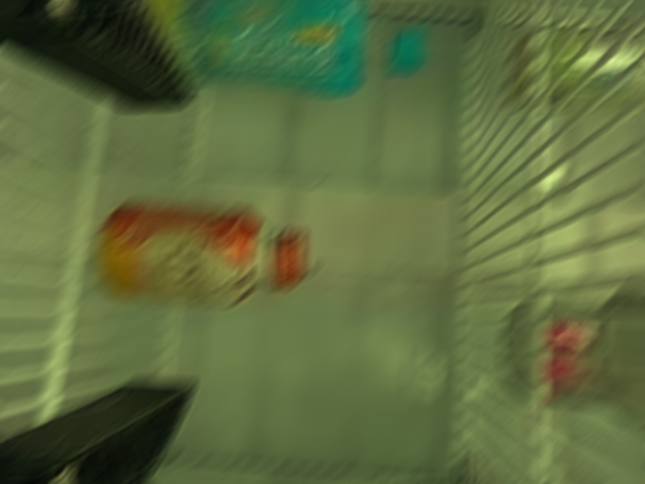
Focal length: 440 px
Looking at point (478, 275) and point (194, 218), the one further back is point (478, 275).
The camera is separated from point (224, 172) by 477 mm.
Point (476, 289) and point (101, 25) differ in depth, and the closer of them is point (101, 25).
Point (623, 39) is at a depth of 177 mm.
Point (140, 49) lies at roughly 150 mm from the camera.
